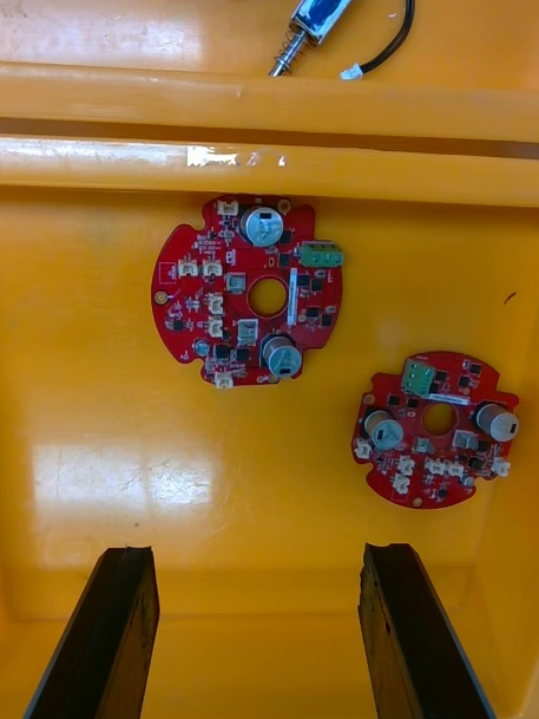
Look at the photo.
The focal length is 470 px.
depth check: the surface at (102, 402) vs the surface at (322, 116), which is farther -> the surface at (102, 402)
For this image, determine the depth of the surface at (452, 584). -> 31.3 centimetres
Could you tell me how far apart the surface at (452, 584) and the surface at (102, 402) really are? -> 25.5 centimetres
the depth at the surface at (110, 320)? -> 22.8 centimetres
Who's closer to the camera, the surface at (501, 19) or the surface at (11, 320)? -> the surface at (501, 19)
